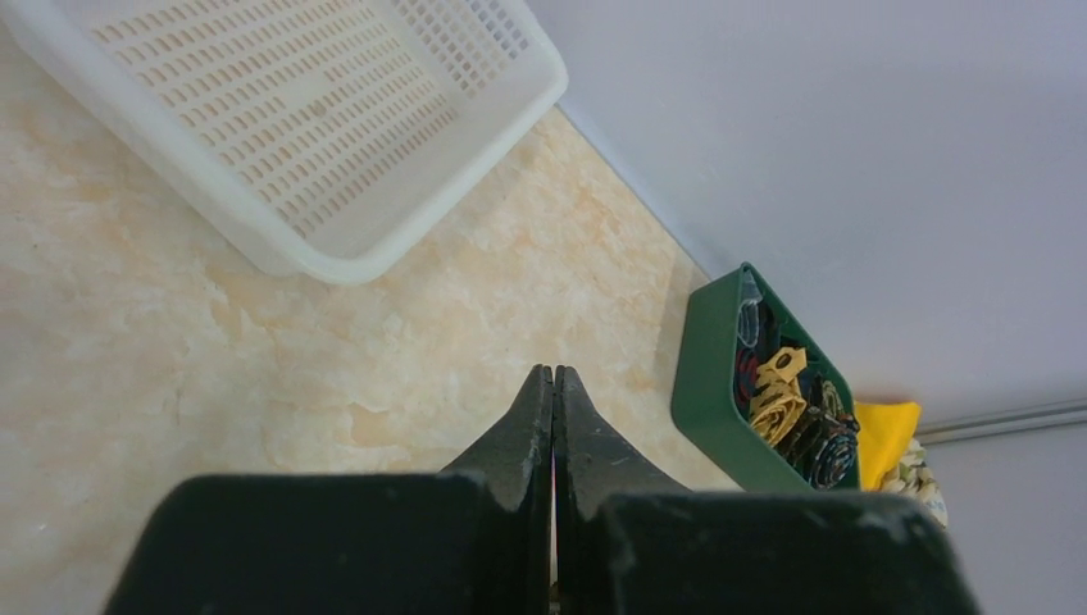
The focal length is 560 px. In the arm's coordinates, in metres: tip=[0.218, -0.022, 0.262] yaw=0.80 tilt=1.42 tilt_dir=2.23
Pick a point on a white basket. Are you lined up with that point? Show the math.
White basket: at (322, 114)
Going straight down, the gripper lands at: (244, 495)
Gap right in the picture: about -0.018 m (measured parallel to the ground, though from here the point appears right of the landing spot)
Gap up in the picture: about 0.278 m
Picture right, in the arm's axes = (cos(yaw), sin(yaw)) = (cos(0.80), sin(0.80)) = (0.697, 0.717)
Picture up, in the arm's axes = (-sin(yaw), cos(yaw)) = (-0.717, 0.697)
Move = gap right * picture right + gap up * picture up = -0.018 * (0.697, 0.717) + 0.278 * (-0.717, 0.697) = (-0.212, 0.181) m
New position = tip + move = (0.218, -0.022) + (-0.212, 0.181) = (0.006, 0.159) m
Length of the move = sqrt((-0.212)^2 + 0.181^2) = 0.279 m
Lined up (within 0.02 m)? 0.279 >= 0.02, so no
